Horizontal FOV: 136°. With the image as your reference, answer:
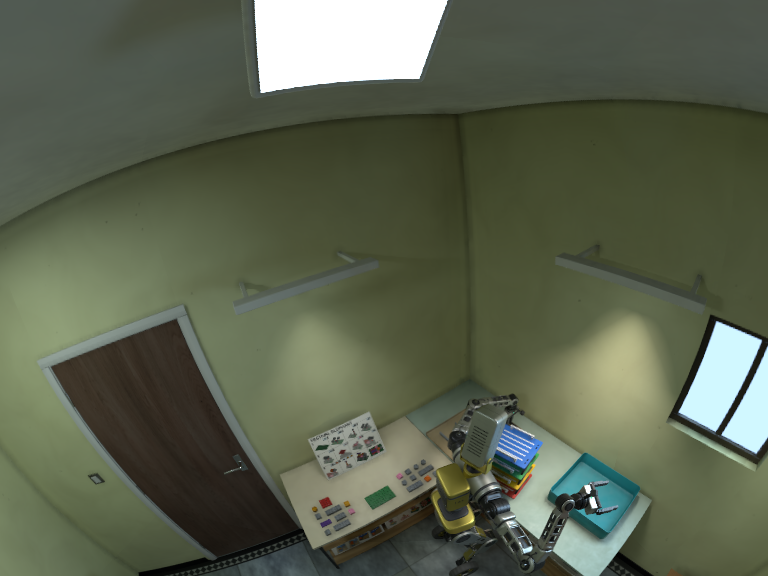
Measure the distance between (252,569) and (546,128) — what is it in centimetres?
342.5

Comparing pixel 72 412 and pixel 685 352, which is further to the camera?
pixel 72 412

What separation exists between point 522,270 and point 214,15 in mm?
1755

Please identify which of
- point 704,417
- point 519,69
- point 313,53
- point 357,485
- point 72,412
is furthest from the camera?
point 357,485

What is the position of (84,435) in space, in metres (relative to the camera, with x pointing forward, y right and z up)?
(1.062, -1.596, -0.786)

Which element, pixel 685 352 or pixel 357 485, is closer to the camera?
pixel 685 352

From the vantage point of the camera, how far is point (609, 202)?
110.8 cm

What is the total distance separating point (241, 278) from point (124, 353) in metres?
0.701

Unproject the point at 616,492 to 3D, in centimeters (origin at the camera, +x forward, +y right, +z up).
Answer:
(123.2, 131.5, -115.7)

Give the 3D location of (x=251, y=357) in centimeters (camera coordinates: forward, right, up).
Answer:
(149.8, -66.2, -34.7)

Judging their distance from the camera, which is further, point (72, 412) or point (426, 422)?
point (426, 422)

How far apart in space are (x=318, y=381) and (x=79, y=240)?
4.680 feet

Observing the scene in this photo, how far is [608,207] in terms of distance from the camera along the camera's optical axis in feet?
3.677

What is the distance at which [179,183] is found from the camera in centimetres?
110.8

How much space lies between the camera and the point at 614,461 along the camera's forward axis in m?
1.344

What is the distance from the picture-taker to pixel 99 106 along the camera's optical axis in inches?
12.67

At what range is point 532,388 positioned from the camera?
1859mm

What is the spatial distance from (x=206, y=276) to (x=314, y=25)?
1.319 m

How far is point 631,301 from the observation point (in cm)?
113.8

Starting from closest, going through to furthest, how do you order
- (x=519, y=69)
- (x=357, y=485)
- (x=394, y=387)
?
(x=519, y=69)
(x=357, y=485)
(x=394, y=387)

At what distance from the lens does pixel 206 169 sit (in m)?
1.151

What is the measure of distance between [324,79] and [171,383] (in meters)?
1.592

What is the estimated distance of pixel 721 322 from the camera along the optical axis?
78.0 centimetres
